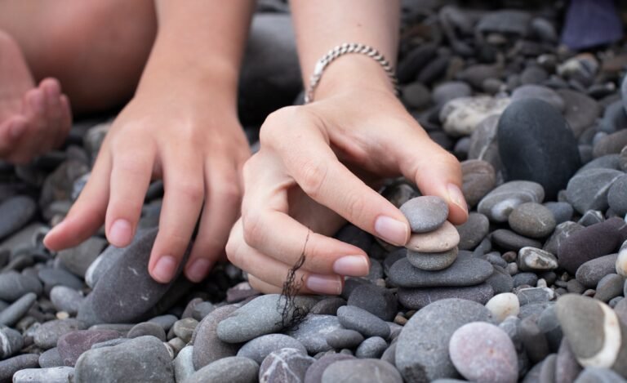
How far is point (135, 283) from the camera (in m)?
0.564
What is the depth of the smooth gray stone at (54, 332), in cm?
55.2
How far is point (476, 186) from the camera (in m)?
0.580
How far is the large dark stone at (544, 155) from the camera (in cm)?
58.2
